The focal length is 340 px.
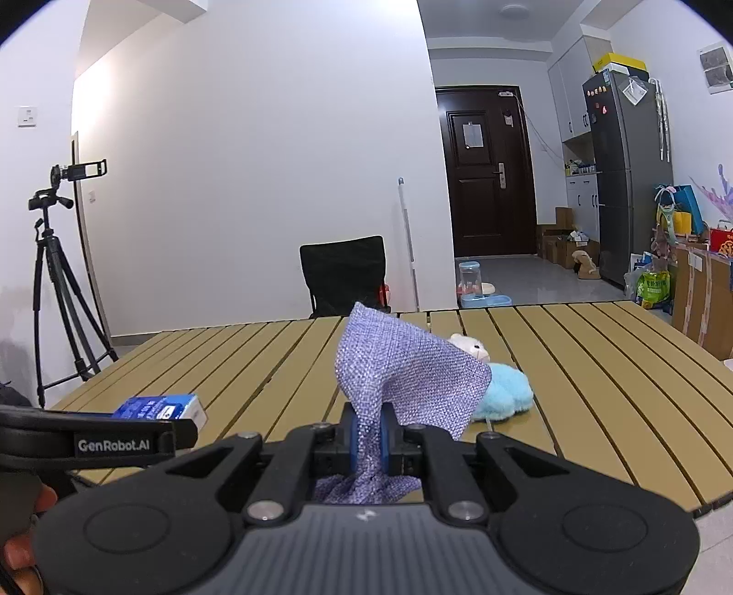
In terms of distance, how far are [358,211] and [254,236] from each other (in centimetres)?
64.4

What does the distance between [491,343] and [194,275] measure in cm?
209.1

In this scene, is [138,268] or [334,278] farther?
[138,268]

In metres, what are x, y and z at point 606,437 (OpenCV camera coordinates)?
(0.234, 0.104, 0.264)

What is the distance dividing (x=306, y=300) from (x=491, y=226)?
2.760 m

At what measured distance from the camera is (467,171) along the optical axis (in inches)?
141.02

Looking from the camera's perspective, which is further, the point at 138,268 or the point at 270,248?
the point at 138,268

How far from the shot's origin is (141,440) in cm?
13.3

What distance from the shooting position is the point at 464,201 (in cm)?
371.2

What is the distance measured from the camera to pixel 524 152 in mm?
3351

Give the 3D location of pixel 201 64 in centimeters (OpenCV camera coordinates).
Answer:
(-110.5, -176.4, 151.7)

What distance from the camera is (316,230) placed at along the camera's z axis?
72.30 inches

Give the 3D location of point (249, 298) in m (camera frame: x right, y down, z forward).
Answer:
(-0.749, -0.209, 2.046)

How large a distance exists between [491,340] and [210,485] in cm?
51.1

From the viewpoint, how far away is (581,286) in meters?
2.452

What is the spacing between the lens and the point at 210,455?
0.076 metres

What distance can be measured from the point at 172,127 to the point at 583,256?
3477mm

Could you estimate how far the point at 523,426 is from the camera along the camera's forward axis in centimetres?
31.1

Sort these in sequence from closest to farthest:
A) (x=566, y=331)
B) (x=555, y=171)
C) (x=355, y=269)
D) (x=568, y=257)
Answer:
(x=566, y=331) → (x=355, y=269) → (x=568, y=257) → (x=555, y=171)

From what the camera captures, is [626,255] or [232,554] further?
[626,255]

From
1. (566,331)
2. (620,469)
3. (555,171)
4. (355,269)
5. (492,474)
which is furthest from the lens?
(555,171)

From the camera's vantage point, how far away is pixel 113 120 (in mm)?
1700

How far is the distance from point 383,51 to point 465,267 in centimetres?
135.3
